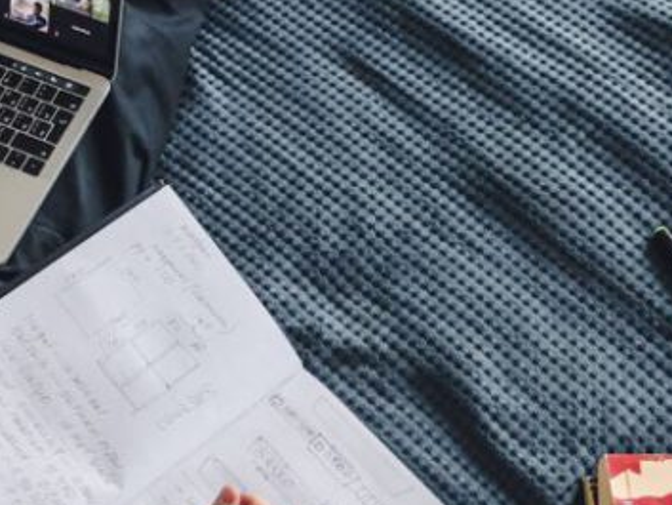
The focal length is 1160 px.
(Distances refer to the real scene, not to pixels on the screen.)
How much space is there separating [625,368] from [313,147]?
341 mm

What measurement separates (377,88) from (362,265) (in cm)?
20

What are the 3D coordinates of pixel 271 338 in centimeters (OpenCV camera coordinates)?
(-5, 7, 95)

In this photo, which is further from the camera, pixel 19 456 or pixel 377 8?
pixel 377 8

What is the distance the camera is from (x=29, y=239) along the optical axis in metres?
0.97

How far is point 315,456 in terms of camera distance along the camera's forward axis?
0.91 m

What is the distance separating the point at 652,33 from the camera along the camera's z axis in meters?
1.15

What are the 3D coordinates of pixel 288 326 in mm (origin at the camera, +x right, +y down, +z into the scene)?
(-41, 64, 996)

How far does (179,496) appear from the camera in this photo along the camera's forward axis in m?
0.89

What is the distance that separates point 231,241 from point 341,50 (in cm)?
24

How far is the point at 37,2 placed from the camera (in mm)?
984

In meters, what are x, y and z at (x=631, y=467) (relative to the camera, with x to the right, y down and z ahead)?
(0.22, 0.16, 0.91)

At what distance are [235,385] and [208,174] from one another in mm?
232

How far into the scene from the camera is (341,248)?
104 centimetres

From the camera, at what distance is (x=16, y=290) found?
93 cm

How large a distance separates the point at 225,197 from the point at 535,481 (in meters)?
0.37

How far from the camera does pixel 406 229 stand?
105 centimetres

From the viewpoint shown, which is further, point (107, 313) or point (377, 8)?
point (377, 8)

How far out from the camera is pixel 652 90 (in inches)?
44.2

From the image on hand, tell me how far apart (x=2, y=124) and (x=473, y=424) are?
474mm

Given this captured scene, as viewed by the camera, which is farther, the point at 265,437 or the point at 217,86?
the point at 217,86
